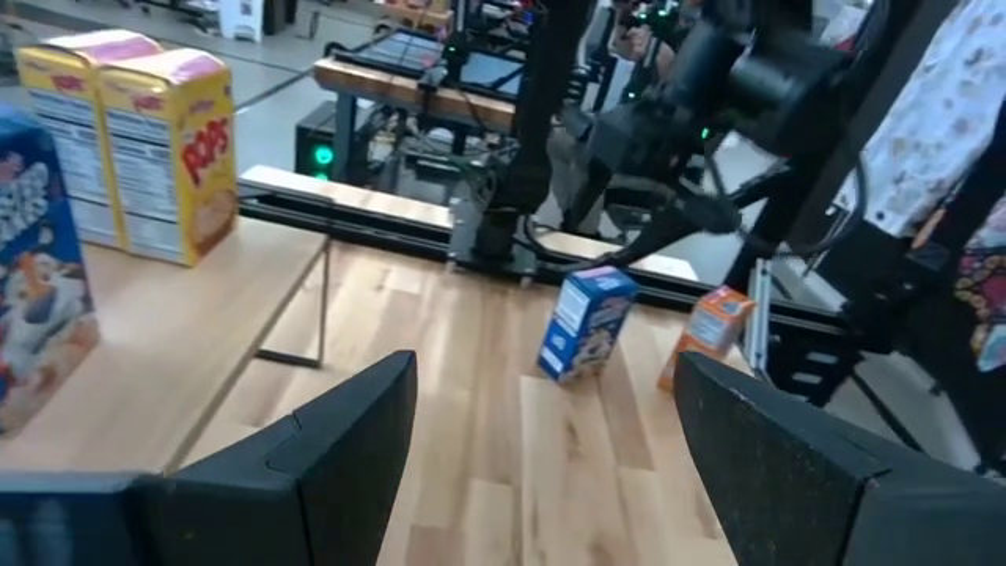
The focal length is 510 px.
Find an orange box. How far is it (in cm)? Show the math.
Position in the image: (720, 312)
Edges: (685, 332), (725, 353)
Size in pixels = sqrt((725 - 685)**2 + (353 - 332)**2) = 45 px
Real size ~ 4.9 cm
Distance = focal length * real size / size in pixels = 510 * 4.9 / 45 = 55.5 cm
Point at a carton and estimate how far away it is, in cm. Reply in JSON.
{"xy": [165, 88], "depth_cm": 28.7}
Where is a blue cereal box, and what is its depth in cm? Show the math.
Position in the image: (599, 290)
Edges: (558, 382), (609, 268)
Size in pixels = sqrt((609 - 558)**2 + (382 - 268)**2) = 125 px
Real size ~ 13.4 cm
Distance = focal length * real size / size in pixels = 510 * 13.4 / 125 = 54.7 cm
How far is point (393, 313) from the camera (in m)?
0.600
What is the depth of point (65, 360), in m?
0.247
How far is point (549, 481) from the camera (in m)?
0.450
